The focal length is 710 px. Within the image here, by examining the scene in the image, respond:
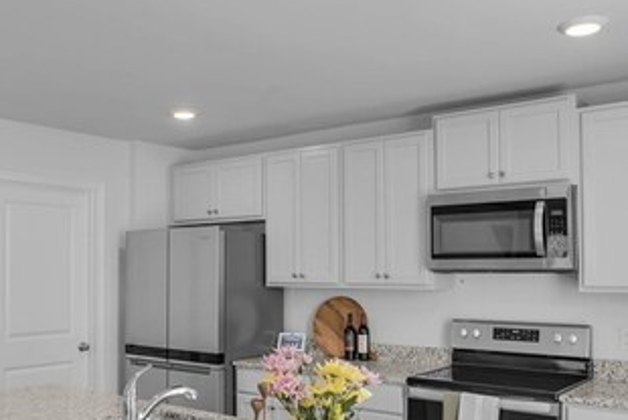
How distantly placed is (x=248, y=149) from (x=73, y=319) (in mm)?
1740

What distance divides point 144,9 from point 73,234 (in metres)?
2.44

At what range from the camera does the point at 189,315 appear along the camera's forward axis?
172 inches

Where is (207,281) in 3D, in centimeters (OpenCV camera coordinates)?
(-66, 44, 434)

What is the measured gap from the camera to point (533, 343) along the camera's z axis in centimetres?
388

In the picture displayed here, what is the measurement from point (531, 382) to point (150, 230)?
8.42 feet

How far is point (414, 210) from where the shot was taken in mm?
4082

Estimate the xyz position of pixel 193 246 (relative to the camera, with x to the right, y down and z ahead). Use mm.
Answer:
(-764, 232, 4419)

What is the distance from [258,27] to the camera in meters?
2.80

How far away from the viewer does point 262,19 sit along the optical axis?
271 cm

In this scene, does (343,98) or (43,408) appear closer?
(43,408)

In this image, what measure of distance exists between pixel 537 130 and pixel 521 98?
0.95 ft

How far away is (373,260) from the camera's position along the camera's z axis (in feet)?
13.8

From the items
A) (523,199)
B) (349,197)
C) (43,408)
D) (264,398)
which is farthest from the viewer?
(349,197)

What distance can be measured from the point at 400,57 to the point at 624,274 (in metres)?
1.46

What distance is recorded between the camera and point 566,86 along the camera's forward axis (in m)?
3.75

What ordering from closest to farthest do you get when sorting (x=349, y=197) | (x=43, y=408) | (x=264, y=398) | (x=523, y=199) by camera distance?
(x=264, y=398) < (x=43, y=408) < (x=523, y=199) < (x=349, y=197)

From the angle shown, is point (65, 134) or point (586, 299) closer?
point (586, 299)

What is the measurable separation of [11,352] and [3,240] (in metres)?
0.69

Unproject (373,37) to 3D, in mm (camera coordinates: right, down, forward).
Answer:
(225, -673, 2954)

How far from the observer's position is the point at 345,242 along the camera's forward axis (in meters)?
4.31

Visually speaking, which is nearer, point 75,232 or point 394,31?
point 394,31

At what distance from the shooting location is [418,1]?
2.59 meters
